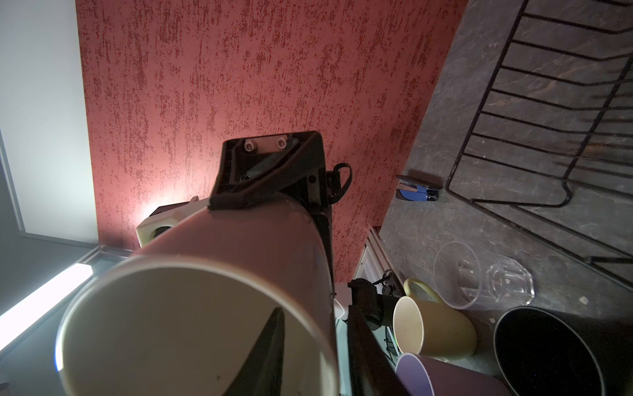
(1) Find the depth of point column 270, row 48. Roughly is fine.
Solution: Depth: 0.60 m.
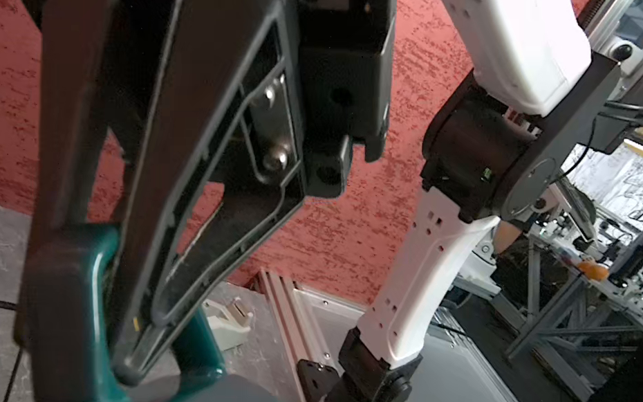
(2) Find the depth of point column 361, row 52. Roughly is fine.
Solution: Depth: 0.13 m.
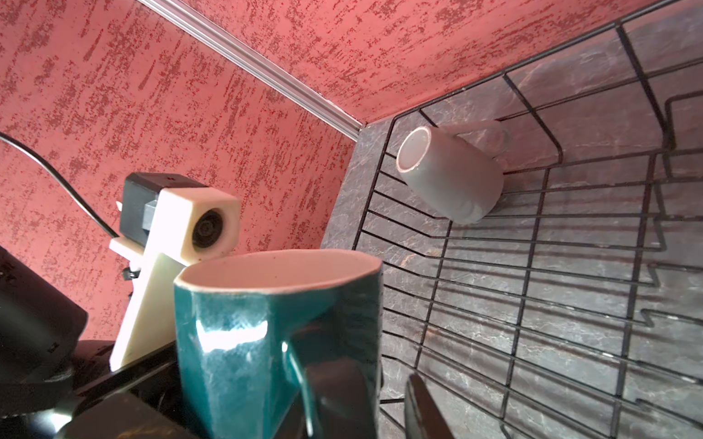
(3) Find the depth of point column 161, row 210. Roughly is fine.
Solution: Depth: 0.13 m.
